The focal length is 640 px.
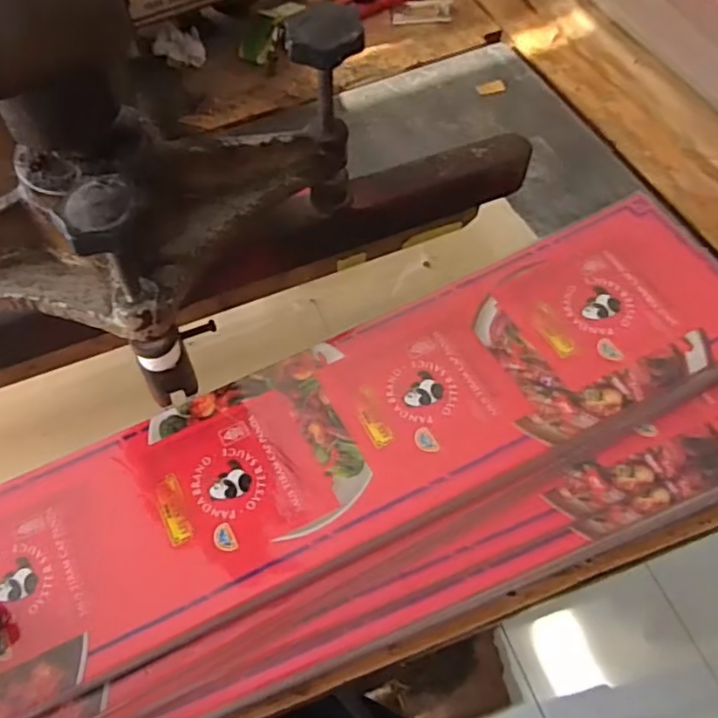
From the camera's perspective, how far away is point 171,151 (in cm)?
30.0

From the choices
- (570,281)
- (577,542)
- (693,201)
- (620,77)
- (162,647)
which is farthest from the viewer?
(620,77)

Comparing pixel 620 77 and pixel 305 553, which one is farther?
pixel 620 77

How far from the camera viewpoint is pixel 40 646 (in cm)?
25.5

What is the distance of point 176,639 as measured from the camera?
26.6 cm

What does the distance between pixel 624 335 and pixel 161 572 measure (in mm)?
259

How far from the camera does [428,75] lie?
0.588m

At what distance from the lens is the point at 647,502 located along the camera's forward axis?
0.323 m

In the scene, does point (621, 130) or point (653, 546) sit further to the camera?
point (621, 130)

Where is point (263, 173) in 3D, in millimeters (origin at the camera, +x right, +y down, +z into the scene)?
(-52, -93, 334)

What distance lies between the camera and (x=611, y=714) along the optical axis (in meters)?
1.122

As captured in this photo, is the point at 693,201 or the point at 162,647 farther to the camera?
the point at 693,201

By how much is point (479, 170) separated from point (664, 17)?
0.285m

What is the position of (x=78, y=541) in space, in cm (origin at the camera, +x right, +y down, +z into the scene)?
(-13.3, 8.6, 28.0)

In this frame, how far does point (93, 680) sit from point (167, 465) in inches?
3.95

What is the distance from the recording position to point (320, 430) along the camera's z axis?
1.040ft

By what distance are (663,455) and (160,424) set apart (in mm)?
248

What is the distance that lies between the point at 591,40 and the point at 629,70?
4.6 centimetres

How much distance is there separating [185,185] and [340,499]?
16.9 cm

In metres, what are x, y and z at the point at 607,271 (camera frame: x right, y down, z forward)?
(0.129, -0.044, 0.373)

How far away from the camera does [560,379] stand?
0.338 m

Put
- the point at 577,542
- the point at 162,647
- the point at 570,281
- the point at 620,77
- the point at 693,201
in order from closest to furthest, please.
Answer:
the point at 162,647, the point at 577,542, the point at 570,281, the point at 693,201, the point at 620,77

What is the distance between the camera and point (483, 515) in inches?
12.13
